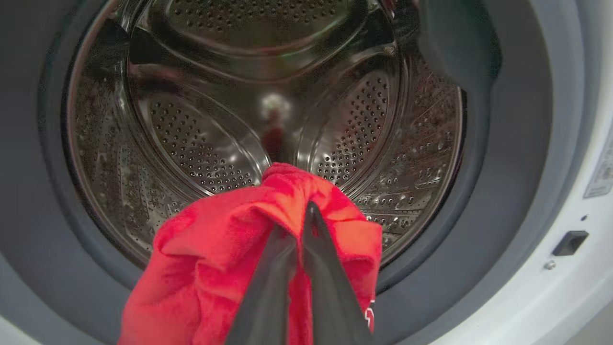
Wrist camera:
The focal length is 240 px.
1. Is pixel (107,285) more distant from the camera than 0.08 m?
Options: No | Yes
Yes
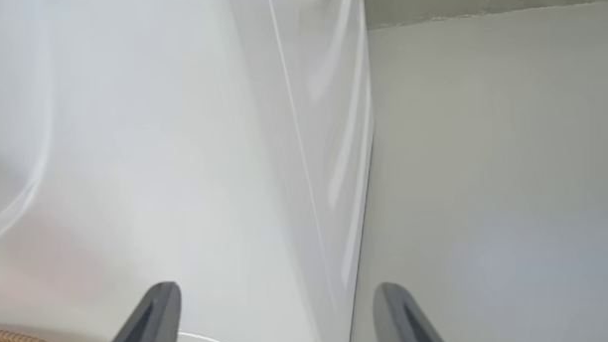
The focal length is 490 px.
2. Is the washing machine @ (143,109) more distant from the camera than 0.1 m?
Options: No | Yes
Yes
